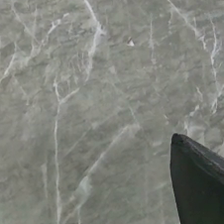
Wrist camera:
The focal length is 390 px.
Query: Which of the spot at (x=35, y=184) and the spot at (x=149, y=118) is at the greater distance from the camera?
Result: spot at (x=149, y=118)
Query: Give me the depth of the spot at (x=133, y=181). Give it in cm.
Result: 40.1
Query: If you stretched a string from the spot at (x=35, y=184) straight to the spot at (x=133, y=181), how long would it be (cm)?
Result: 9.9
